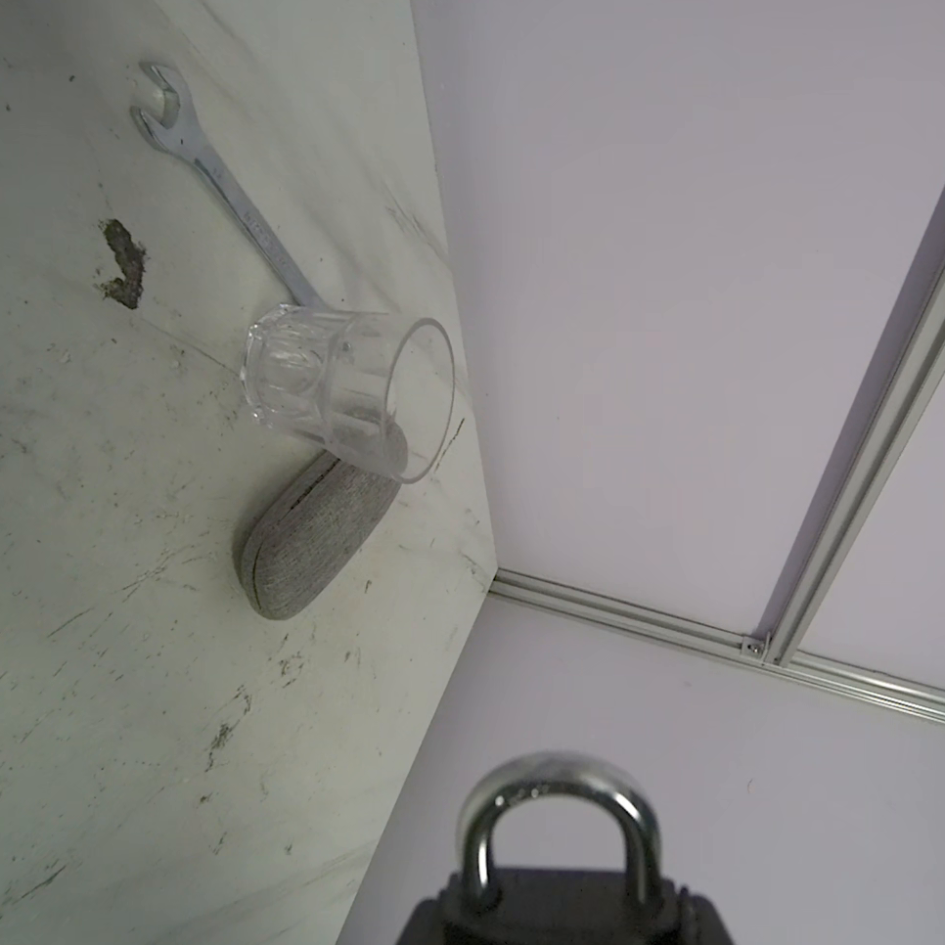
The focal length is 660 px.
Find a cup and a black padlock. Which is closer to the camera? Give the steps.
Cup: at (344, 376), depth ≈ 32.7 cm
Black padlock: at (554, 934), depth ≈ 8.9 cm
Compare the depths: 8.9 < 32.7
Answer: black padlock
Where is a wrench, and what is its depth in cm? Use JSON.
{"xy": [175, 131], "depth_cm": 27.7}
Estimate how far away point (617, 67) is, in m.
0.431
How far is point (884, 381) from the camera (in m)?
0.537
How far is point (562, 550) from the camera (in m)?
0.853
